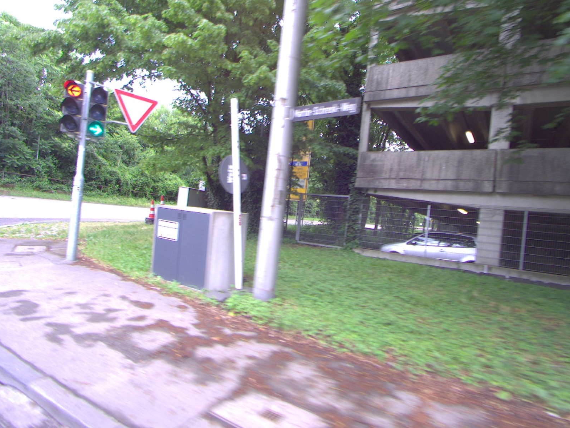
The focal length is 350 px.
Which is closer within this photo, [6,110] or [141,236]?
[141,236]

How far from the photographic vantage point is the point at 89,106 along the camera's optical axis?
6.66 m

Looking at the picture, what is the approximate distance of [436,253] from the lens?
36.7 feet

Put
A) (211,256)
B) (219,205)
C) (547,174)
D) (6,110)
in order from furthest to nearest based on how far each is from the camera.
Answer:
(6,110)
(219,205)
(547,174)
(211,256)

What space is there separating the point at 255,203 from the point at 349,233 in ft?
13.8

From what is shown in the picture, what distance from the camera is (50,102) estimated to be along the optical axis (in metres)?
30.8

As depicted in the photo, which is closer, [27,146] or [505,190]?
[505,190]

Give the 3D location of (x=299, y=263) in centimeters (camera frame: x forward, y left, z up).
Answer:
(871, -37, -118)

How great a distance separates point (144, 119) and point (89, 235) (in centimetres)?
407

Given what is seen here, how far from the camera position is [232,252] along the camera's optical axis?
587 centimetres

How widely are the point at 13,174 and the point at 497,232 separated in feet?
109

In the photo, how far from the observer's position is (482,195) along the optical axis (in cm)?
992

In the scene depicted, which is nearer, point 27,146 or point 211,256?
point 211,256

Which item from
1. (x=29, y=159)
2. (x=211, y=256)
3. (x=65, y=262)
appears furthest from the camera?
(x=29, y=159)

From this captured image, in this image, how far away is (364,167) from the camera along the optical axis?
1181 cm

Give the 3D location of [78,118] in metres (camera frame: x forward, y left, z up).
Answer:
(6.64, 3.76, 1.67)

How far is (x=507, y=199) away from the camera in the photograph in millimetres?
9548

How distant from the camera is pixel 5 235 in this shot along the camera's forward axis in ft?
29.7

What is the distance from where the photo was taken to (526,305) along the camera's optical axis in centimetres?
596

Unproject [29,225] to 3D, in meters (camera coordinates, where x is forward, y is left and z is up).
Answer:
(11.21, 7.88, -0.36)

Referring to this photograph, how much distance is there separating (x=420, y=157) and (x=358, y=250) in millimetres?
3476

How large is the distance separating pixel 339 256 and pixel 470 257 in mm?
4027

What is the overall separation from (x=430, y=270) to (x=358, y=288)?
160 inches
